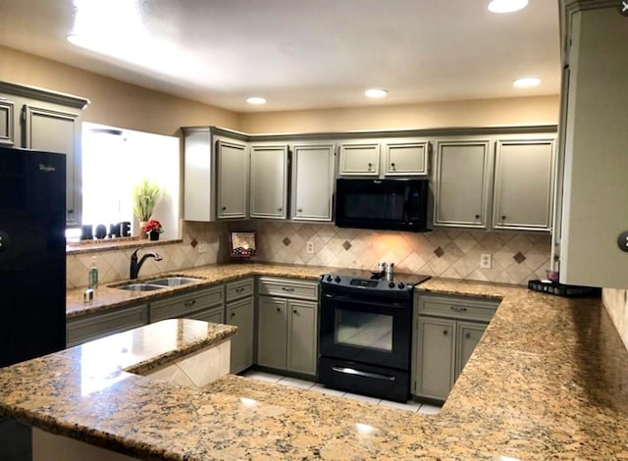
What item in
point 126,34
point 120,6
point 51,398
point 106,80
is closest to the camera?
point 51,398

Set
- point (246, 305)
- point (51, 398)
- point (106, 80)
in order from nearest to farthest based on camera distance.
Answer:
point (51, 398) < point (106, 80) < point (246, 305)

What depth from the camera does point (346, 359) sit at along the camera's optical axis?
4.05m

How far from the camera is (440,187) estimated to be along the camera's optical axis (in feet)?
13.2

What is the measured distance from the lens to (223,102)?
15.0 ft

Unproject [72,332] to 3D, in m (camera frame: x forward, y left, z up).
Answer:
(2.73, 1.35, -0.57)

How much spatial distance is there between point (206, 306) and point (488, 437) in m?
2.98

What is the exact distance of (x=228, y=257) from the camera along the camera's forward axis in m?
5.08

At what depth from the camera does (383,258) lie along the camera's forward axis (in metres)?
4.56

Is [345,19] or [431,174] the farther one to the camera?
[431,174]

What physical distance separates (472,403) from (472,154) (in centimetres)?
282

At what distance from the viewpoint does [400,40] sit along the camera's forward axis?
2.68m

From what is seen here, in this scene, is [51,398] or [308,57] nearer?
[51,398]

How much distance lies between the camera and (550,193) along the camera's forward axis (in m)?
3.66

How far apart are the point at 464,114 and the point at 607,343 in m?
2.51

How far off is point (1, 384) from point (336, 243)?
3.67 m

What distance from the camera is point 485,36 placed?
258 cm

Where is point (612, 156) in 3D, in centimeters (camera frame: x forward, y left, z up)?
(111, -68, 17)

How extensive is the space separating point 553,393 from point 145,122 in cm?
354

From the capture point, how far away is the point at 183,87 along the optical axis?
13.0ft

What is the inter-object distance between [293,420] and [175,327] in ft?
3.00

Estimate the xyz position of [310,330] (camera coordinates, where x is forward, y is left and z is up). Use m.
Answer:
(4.27, 0.03, -0.87)
